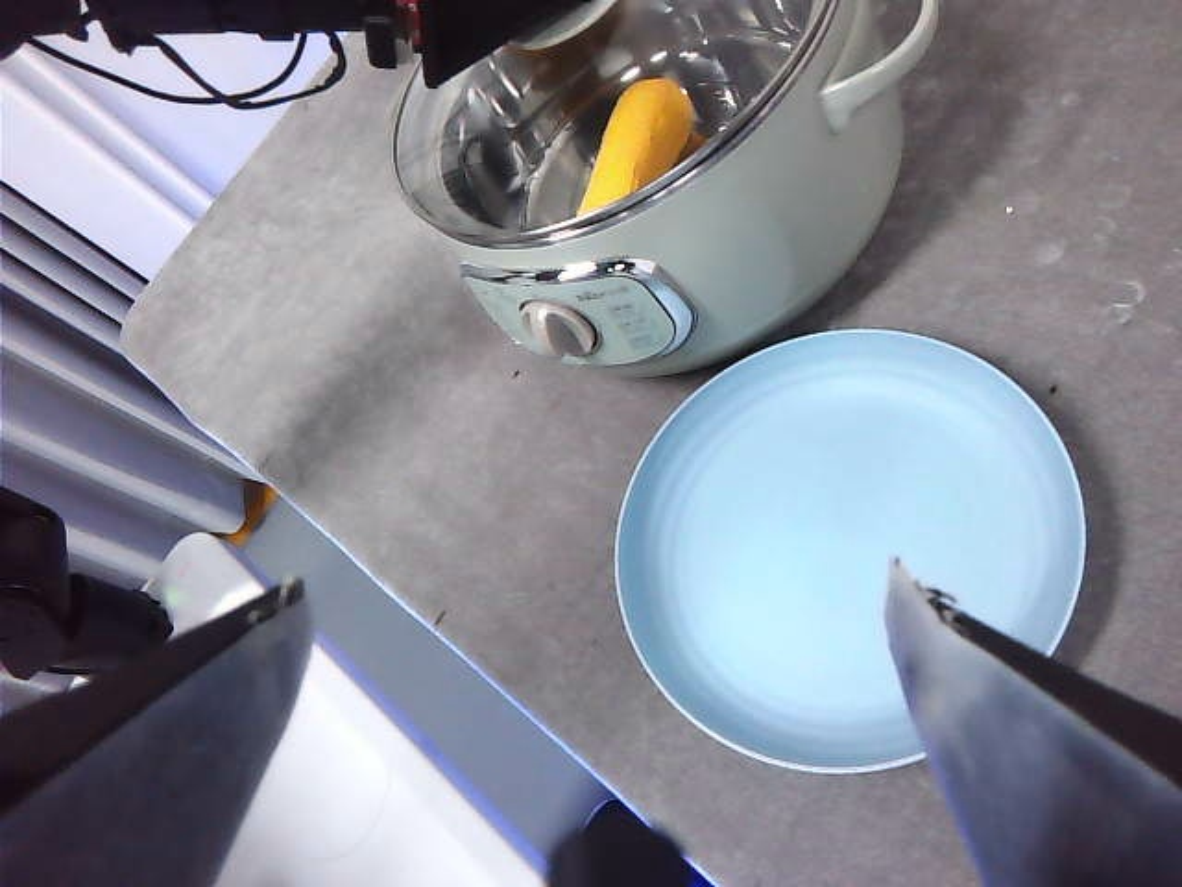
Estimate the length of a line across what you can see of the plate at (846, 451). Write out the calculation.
Physical size ~ 19.9 cm
Opposite edges: (664, 692), (1027, 395)
Apparent size = sqrt((1027 - 664)**2 + (692 - 395)**2) = 469 px
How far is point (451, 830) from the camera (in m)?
0.416
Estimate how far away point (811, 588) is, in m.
0.372
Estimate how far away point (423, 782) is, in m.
0.436
